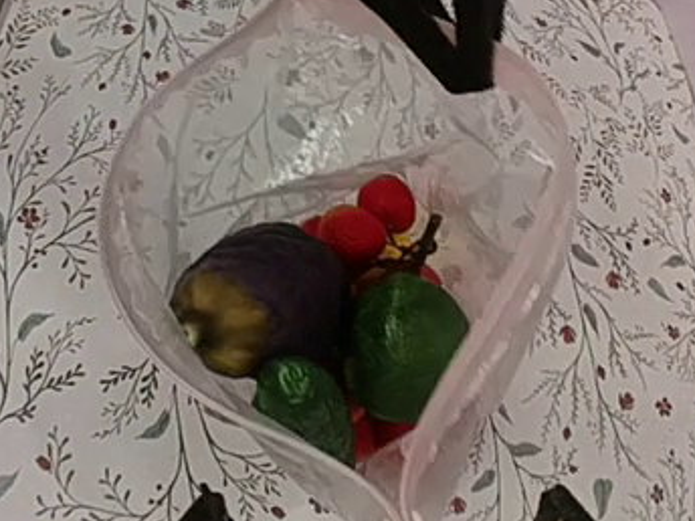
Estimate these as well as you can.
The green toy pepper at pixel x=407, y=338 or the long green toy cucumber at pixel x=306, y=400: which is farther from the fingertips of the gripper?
the green toy pepper

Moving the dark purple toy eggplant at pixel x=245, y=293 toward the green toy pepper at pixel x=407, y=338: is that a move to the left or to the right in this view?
right

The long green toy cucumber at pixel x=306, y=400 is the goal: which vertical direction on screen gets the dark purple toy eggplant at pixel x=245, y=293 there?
down

